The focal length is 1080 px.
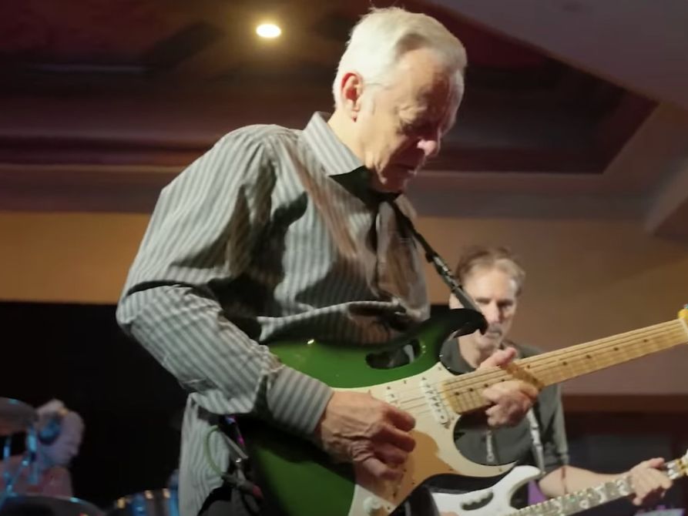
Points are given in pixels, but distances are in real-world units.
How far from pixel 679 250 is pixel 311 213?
15.6 ft

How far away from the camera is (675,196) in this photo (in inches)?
216

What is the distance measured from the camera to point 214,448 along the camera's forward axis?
1324 mm

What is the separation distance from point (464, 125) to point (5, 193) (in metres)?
2.33

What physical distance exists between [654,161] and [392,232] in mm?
4016

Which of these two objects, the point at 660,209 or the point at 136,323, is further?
the point at 660,209

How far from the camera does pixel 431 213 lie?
5.70 meters

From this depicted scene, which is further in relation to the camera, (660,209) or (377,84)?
(660,209)

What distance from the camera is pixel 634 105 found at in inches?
190

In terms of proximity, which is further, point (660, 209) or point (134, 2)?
point (660, 209)

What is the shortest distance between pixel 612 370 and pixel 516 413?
13.7 feet

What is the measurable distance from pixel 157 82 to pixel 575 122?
200 centimetres

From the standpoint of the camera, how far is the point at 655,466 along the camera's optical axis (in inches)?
119

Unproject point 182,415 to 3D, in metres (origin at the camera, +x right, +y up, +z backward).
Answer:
(-0.22, -0.22, -1.50)

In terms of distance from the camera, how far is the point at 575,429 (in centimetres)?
580

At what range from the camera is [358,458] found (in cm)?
133

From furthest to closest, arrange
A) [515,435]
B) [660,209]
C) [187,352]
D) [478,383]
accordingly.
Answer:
[660,209], [515,435], [478,383], [187,352]

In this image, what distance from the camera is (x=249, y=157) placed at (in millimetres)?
1418

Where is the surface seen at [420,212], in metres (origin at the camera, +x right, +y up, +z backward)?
(0.40, 0.24, -5.65)

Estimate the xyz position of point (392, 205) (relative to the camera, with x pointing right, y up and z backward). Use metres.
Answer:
(0.07, 0.08, -1.62)

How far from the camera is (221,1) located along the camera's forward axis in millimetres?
4373

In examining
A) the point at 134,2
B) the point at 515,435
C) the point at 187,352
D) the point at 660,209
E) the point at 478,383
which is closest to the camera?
the point at 187,352

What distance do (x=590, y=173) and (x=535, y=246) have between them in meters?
0.52
